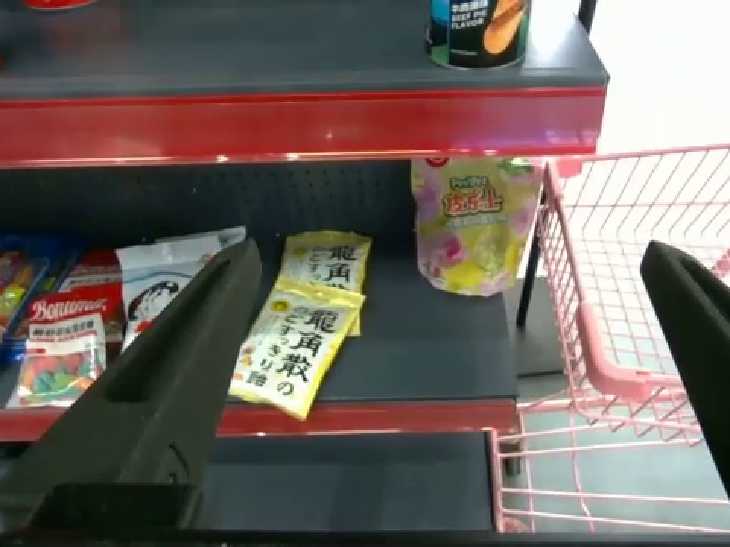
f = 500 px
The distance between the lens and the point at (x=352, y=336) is 69 cm.
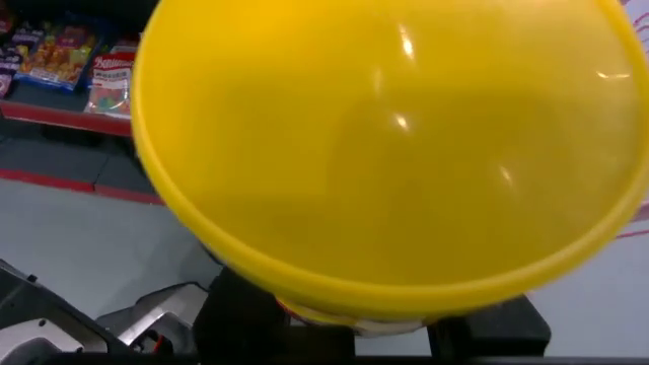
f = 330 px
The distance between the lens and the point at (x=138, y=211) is 119 cm.
